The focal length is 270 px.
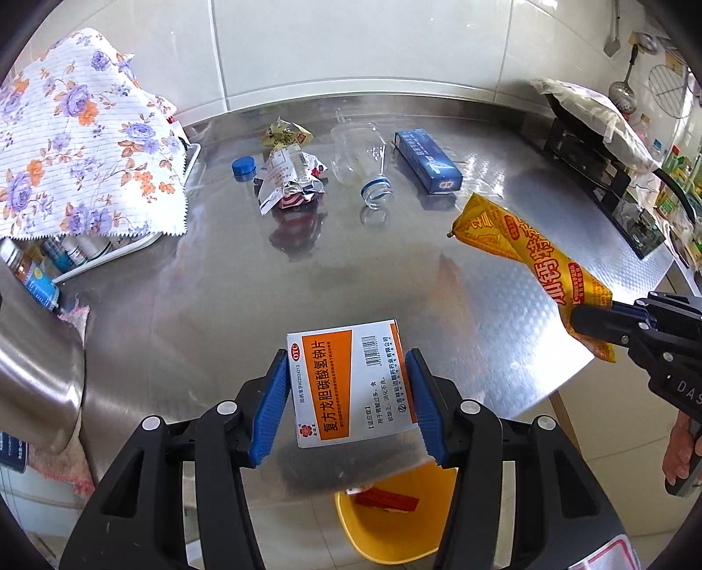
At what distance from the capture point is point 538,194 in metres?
0.307

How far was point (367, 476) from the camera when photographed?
132 millimetres

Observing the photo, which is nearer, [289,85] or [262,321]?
[262,321]

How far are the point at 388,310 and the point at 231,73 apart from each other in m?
0.447

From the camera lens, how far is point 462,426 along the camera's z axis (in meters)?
0.069

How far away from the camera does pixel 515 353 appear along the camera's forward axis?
175 mm

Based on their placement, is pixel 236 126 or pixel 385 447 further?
pixel 236 126

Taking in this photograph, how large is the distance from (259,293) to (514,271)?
0.750 feet

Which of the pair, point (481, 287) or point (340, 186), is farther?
point (340, 186)

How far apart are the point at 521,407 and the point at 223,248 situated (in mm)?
284

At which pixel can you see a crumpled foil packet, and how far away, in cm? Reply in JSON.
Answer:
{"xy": [290, 184], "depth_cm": 21.4}

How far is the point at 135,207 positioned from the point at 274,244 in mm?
164

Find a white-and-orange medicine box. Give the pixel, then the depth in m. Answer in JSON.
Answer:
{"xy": [351, 388], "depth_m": 0.102}

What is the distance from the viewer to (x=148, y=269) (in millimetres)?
221

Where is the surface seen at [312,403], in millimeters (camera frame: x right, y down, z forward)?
(-14, 45, 99)

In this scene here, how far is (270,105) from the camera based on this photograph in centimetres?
37.5

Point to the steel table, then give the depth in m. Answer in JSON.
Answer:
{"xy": [228, 281], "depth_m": 0.214}

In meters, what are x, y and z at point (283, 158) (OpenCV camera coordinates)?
(-0.059, -0.116, 0.217)

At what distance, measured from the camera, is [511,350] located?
17.6 centimetres

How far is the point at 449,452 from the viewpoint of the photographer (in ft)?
0.199
